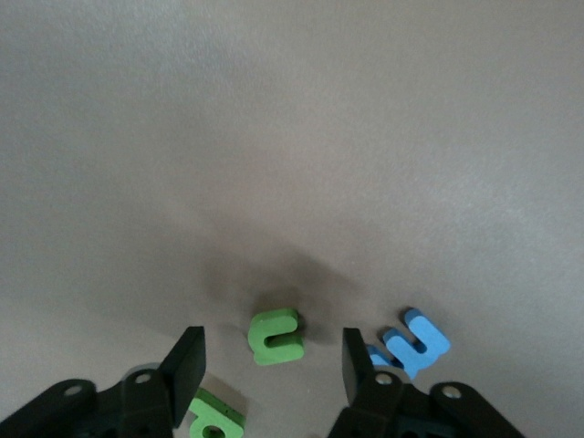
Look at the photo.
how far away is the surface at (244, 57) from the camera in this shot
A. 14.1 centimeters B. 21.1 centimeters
A. 14.1 centimeters
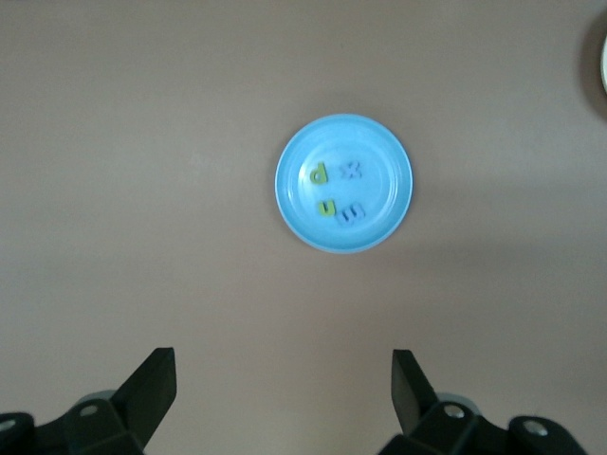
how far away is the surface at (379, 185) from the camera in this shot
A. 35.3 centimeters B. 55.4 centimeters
B. 55.4 centimeters
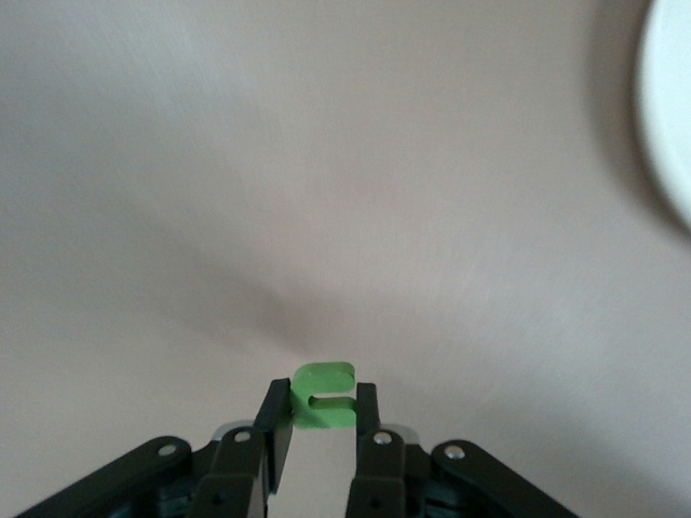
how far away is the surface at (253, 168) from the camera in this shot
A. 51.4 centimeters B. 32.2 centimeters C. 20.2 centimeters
C. 20.2 centimeters
